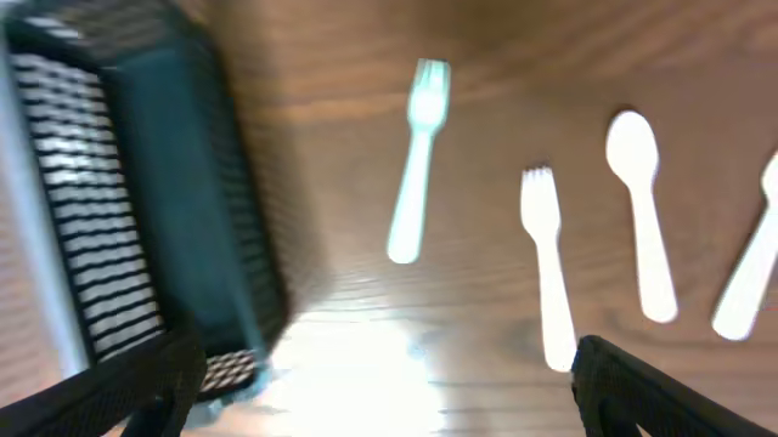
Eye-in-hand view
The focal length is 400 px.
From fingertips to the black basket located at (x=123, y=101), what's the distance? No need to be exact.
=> I estimate 14 inches.
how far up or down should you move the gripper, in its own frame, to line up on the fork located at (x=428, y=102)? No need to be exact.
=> It's 1 inch up.
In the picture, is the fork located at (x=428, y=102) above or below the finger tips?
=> The fork located at (x=428, y=102) appears above the finger tips in the picture.
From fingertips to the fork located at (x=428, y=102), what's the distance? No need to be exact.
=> I estimate 10 inches.
